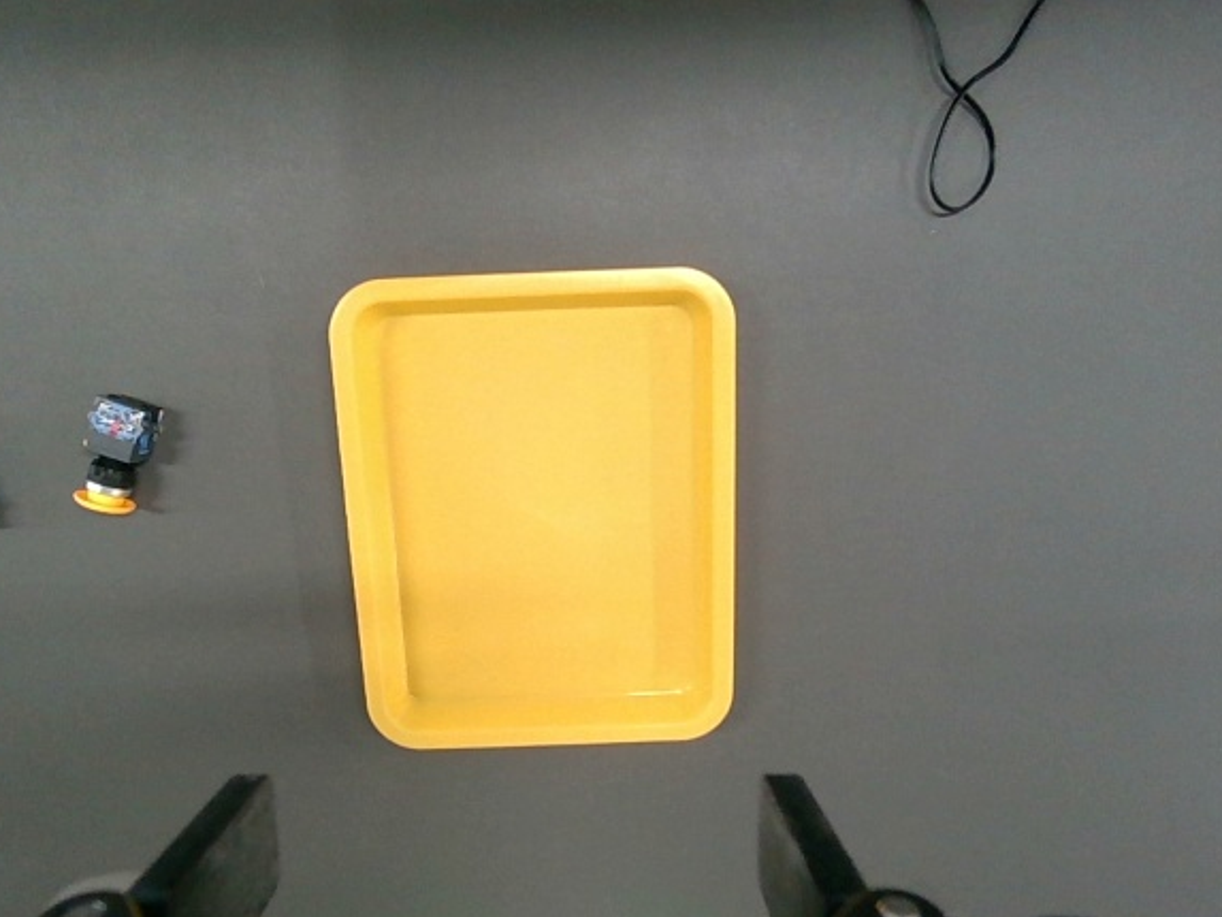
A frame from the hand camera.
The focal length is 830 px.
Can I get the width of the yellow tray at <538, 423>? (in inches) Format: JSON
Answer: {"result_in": 10.4}
